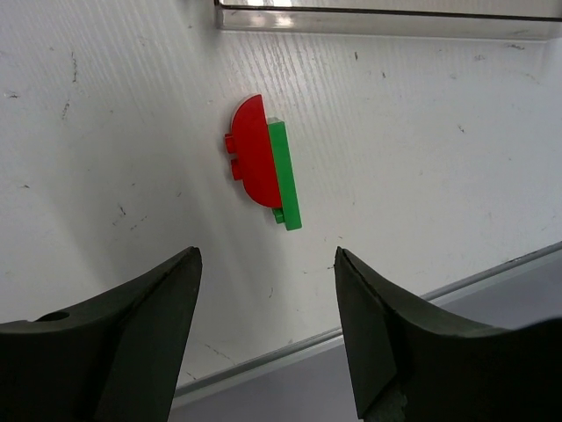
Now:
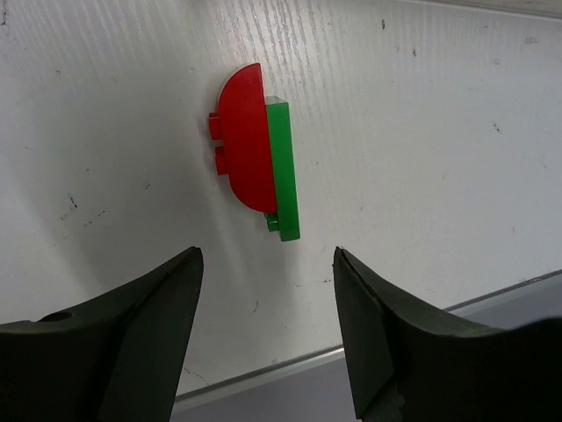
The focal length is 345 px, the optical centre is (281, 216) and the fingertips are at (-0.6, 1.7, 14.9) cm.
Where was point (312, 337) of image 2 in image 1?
[321, 318]
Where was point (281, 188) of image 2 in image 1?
[284, 188]
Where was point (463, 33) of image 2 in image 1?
[422, 57]
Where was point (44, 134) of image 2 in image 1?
[101, 159]
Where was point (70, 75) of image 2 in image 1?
[120, 113]
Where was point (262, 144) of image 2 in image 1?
[266, 154]
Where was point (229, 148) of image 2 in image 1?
[242, 159]
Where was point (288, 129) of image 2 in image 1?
[286, 142]
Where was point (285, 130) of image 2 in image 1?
[284, 143]
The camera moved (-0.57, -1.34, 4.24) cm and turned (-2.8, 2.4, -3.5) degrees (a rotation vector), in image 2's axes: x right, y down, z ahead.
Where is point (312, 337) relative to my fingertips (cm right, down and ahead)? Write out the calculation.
In image 1: (321, 318)
Lens distortion: small
Corrected for the turn = (321, 318) rotated by (2.8, -2.4, 3.5) degrees = (300, 301)
Shift in y = 301 - 337 = -36 px
Pixels from centre = 301 - 216 = 85 px
Depth = (focal length · move down - pixels from centre · move ahead) / shift = (345 · (-1.34) - 85 · 4.24) / (-36) = (-462.3 - 360.4) / (-36) = -822.7 / (-36) = 22.9 cm
Right of the camera = (x - centre x) · depth / focal length = (312 - 281) · 22.9 / 345 = 2.1 cm
Down from the camera = (y - centre y) · depth / focal length = (337 - 216) · 22.9 / 345 = 8.0 cm
From the fingertips = (right, down, depth) - fingertips = (2.1, 8.0, 22.9) - (-0.6, 1.7, 14.9) = (2.7, 6.3, 8.0) cm
Would the fingertips close on that exact spot? no
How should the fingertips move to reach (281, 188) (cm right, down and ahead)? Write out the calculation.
In image 1: (284, 188)
Lens distortion: small
Corrected for the turn = (284, 188) rotated by (2.8, -2.4, 3.5) degrees = (272, 171)
Shift in y = 171 - 188 = -17 px
Pixels from centre = 171 - 216 = -45 px
Depth = (focal length · move down - pixels from centre · move ahead) / shift = (345 · (-1.34) - (-45) · 4.24) / (-17) = (-462.3 - (-190.8)) / (-17) = -271.5 / (-17) = 16.0 cm
Right of the camera = (x - centre x) · depth / focal length = (281 - 281) · 16.0 / 345 = 0.0 cm
Down from the camera = (y - centre y) · depth / focal length = (188 - 216) · 16.0 / 345 = -1.3 cm
From the fingertips = (right, down, depth) - fingertips = (0.0, -1.3, 16.0) - (-0.6, 1.7, 14.9) = (0.6, -3.0, 1.1) cm
Would the fingertips close on that exact spot? no
